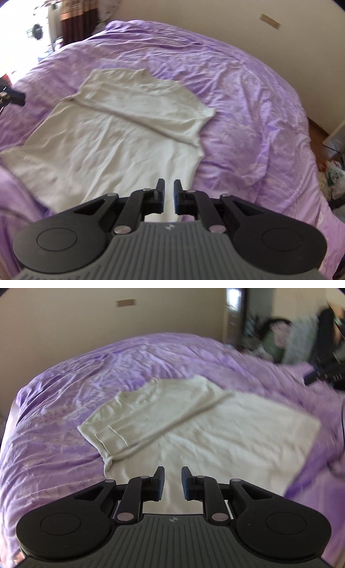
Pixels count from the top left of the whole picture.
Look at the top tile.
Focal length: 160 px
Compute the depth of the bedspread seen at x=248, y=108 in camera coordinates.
0.601 m
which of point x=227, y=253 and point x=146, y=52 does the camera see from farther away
point x=146, y=52
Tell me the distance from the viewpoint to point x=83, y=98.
0.483 m
